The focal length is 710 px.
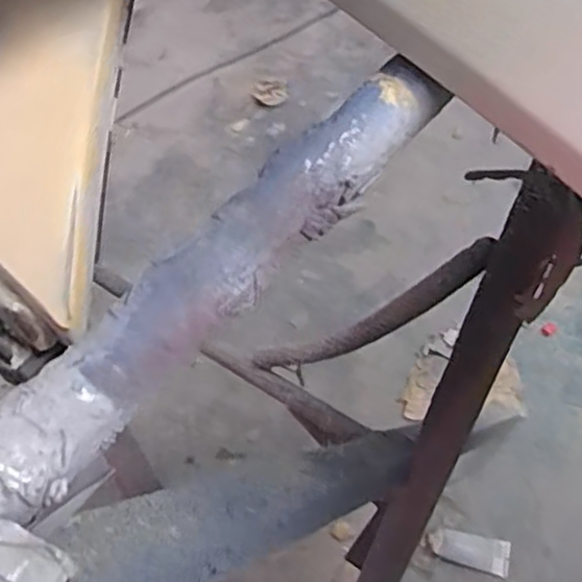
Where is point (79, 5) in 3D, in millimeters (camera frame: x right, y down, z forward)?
(-63, -85, 212)

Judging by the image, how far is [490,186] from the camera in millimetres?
1387

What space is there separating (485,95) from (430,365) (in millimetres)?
1032

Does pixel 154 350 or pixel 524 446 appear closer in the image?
pixel 154 350

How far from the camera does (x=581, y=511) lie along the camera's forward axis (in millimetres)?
1066

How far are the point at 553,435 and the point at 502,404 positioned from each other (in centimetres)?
11.5

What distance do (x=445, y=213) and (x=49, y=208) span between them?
1252 millimetres

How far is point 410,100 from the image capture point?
0.22m

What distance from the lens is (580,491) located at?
42.67 inches

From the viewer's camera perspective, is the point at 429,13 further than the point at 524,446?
No

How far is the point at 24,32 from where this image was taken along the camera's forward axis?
0.679 feet

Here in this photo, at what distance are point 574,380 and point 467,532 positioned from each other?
32.6 centimetres

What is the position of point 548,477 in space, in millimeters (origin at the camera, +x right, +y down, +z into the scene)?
(404, 293, 1103)

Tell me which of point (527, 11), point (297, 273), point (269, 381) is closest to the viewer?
point (527, 11)

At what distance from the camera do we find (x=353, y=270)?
1.32 metres

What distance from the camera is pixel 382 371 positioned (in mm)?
1230

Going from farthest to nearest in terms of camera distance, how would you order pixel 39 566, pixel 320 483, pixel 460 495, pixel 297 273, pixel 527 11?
1. pixel 297 273
2. pixel 460 495
3. pixel 320 483
4. pixel 527 11
5. pixel 39 566

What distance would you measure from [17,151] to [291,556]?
0.98m

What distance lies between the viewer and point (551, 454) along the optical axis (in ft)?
3.69

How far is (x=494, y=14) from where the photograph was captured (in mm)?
197

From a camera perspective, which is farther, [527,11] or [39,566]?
[527,11]

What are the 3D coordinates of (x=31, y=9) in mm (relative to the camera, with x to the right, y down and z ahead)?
(-76, -83, 209)

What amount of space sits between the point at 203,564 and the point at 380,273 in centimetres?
100.5
